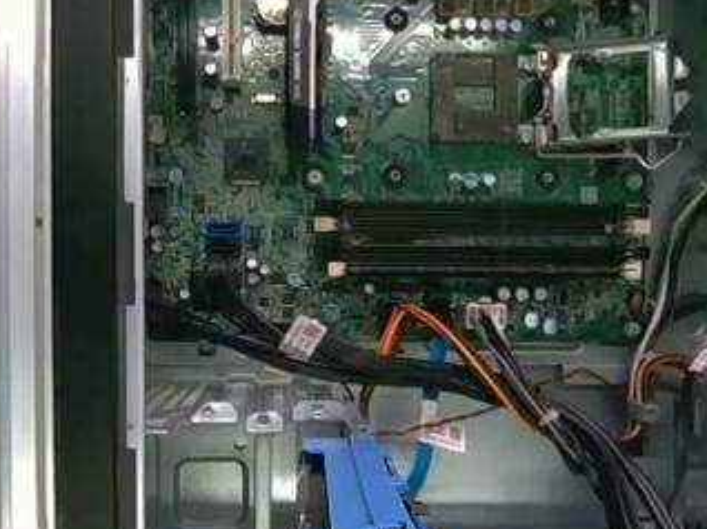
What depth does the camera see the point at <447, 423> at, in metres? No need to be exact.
~0.39 m
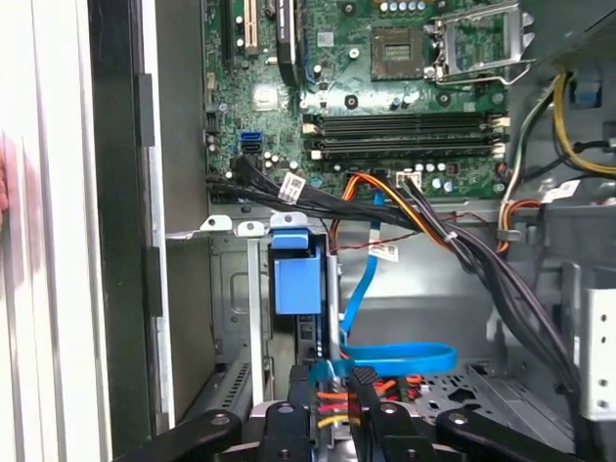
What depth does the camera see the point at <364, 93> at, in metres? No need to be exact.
~0.32 m
